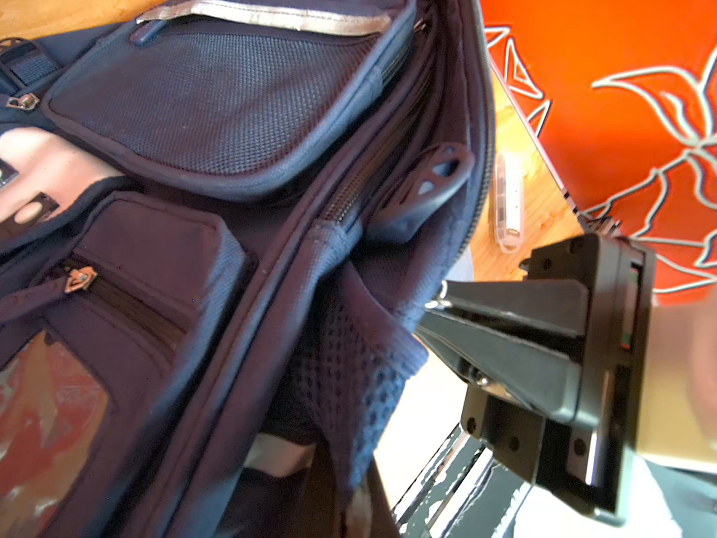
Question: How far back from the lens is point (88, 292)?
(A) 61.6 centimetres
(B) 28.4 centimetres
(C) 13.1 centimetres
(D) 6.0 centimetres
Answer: C

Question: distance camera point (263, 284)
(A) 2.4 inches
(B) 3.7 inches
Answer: B

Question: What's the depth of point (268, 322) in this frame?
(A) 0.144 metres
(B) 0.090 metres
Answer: B

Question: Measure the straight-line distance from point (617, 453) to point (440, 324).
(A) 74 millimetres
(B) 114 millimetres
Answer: A

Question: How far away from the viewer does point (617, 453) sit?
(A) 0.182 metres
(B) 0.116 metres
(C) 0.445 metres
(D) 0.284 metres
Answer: B

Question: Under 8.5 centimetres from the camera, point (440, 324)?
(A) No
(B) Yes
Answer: A

